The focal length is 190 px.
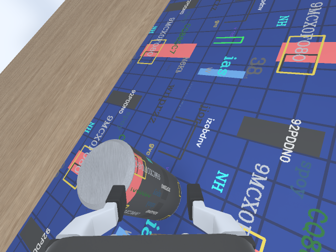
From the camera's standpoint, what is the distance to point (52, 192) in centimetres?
36.2

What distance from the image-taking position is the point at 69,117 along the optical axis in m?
1.861

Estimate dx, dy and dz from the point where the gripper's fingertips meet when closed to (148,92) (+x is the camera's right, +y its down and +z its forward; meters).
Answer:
(-0.030, -0.118, 0.240)

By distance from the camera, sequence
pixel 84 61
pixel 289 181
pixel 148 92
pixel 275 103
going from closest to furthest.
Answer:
pixel 289 181, pixel 275 103, pixel 148 92, pixel 84 61

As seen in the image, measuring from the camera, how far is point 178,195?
0.244 m

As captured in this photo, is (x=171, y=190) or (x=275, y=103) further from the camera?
(x=275, y=103)

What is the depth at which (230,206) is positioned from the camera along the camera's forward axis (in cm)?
22.6

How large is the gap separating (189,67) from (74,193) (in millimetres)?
315

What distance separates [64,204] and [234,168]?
29.5cm

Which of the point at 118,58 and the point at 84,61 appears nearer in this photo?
the point at 118,58

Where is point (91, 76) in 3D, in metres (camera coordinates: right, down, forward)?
(-0.817, -0.529, 2.051)

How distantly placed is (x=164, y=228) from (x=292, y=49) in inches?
12.62

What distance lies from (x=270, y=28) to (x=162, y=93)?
0.719ft

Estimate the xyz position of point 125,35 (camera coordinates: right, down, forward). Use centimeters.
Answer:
(-49.1, -104.0, 218.5)

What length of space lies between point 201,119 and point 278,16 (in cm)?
23.4

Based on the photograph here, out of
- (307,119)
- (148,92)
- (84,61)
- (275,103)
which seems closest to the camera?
(307,119)

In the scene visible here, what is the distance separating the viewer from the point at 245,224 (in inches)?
8.34

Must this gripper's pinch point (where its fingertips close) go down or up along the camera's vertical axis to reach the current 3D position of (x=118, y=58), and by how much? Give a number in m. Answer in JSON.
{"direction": "up", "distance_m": 0.760}

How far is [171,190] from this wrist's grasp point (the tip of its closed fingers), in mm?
88

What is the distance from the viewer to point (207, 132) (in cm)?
28.6

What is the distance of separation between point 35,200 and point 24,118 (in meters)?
1.199

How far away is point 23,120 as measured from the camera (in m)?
2.241

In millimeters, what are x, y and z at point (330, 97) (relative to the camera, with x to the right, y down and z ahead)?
(202, -36, 238)

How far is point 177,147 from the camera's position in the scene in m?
0.294

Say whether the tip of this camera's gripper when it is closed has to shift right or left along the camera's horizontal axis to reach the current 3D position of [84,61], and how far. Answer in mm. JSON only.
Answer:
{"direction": "left", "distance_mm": 1005}

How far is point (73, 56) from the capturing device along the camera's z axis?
8.240 feet

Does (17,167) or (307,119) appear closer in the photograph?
(307,119)
